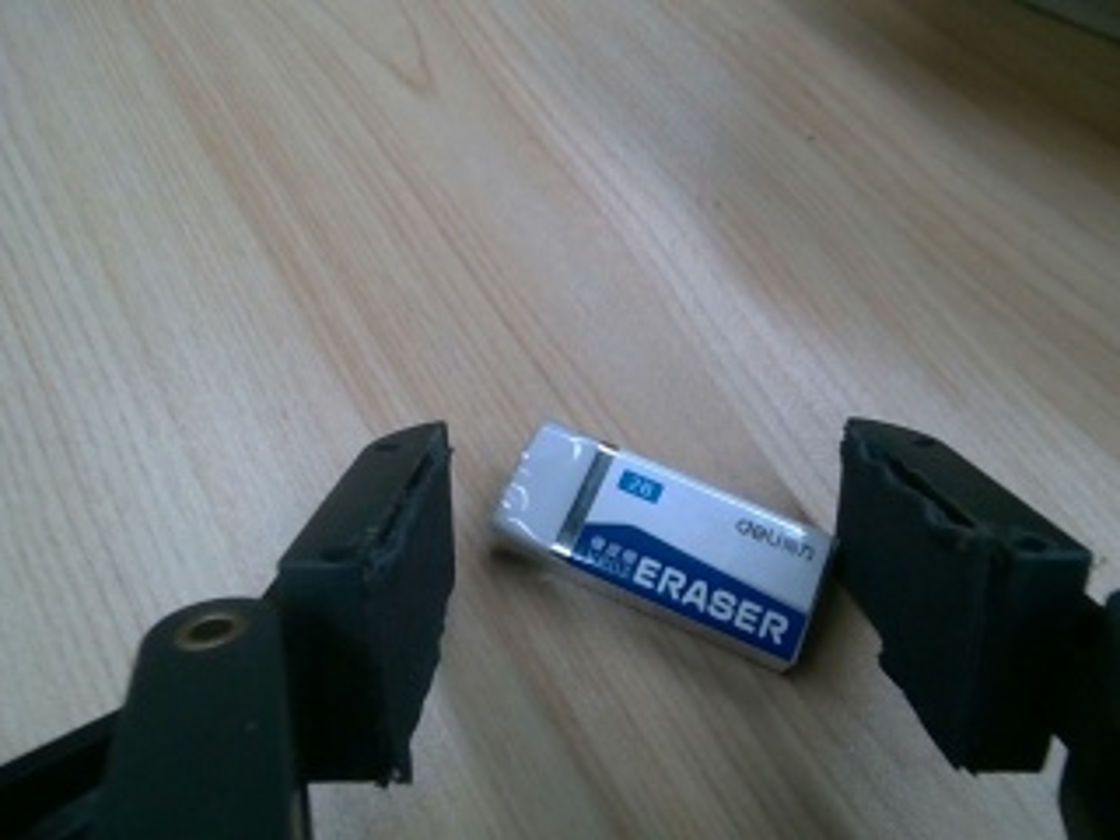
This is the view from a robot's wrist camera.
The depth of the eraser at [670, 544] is 0.10 meters.
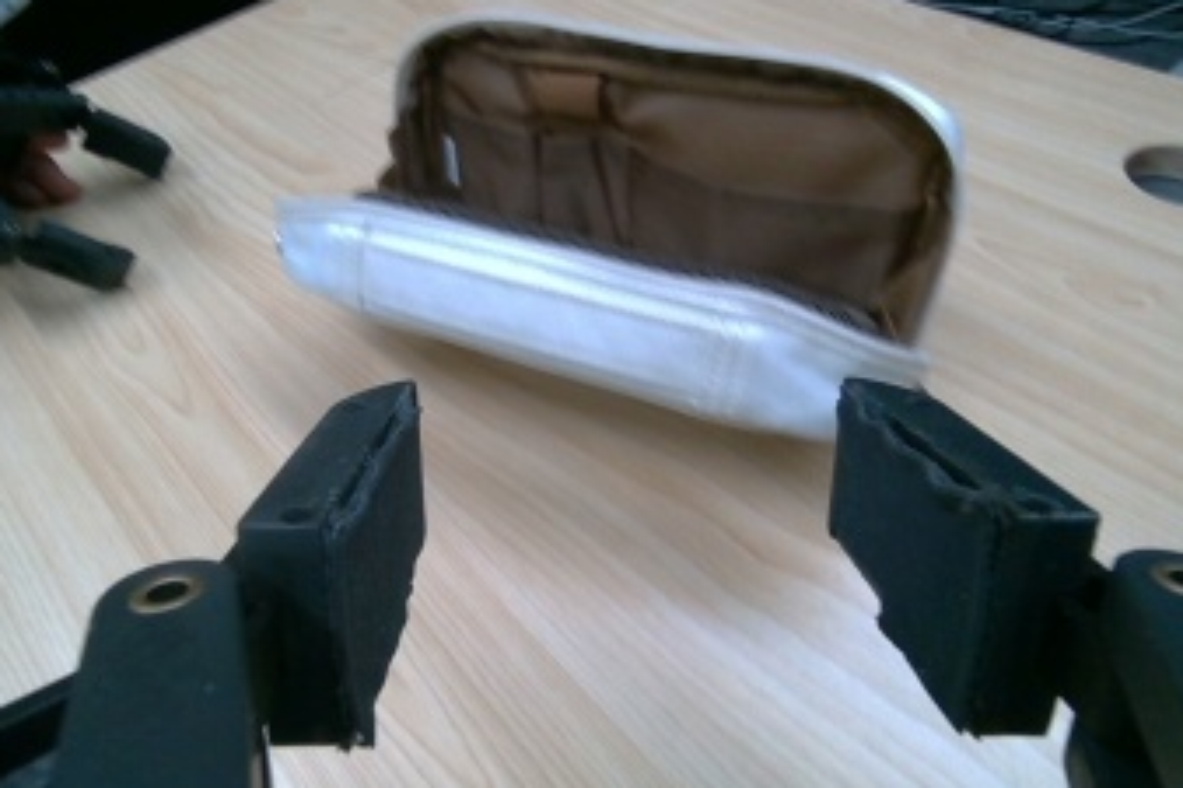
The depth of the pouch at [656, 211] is 0.30 meters.
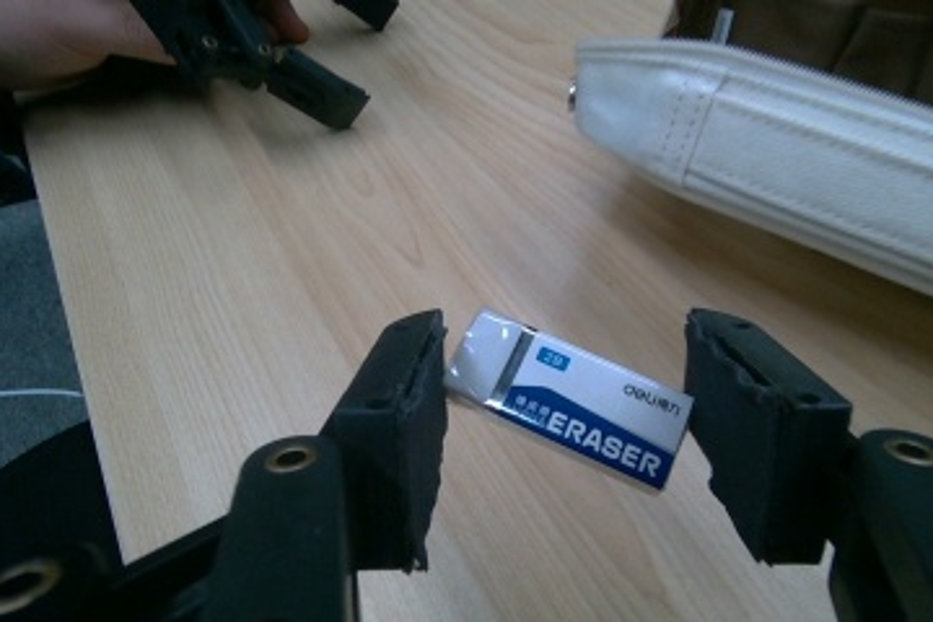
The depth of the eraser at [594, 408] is 0.10 meters.
